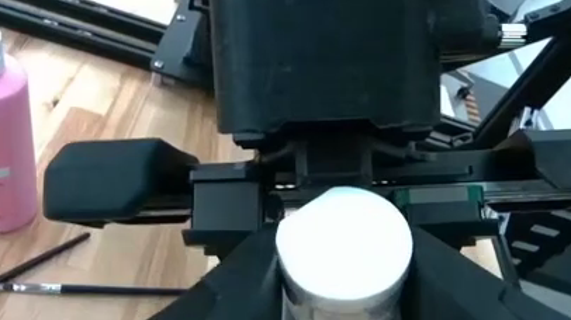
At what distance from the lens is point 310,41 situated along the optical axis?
0.322ft

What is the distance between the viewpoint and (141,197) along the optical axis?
14.0cm

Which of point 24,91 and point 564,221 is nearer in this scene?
point 24,91

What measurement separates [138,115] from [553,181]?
16.75 inches

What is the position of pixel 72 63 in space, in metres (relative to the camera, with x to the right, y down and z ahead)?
(-0.231, -0.104, 0.503)

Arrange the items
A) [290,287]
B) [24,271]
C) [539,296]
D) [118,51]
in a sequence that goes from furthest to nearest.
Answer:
[539,296], [118,51], [24,271], [290,287]

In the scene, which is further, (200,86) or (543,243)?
(543,243)

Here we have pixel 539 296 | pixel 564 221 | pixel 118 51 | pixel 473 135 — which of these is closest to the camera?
pixel 118 51

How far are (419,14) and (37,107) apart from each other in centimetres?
44.1

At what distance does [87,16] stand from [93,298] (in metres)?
0.358

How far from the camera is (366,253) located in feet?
0.286

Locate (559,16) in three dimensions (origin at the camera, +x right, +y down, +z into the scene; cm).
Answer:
(27.2, -14.3, 44.6)

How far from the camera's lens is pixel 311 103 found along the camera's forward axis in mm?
100

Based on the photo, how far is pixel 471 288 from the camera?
0.235 ft

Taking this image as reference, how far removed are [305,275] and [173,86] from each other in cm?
47.6

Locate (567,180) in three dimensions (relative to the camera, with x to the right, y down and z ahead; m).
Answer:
(0.081, 0.006, 0.127)

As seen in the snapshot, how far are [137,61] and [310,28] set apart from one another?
47.1 centimetres

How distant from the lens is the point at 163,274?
0.369 meters

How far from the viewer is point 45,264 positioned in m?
0.345

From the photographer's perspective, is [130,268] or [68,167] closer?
[68,167]

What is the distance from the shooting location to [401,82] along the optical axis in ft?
0.324

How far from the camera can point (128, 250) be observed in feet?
1.228

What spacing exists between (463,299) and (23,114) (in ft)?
0.976
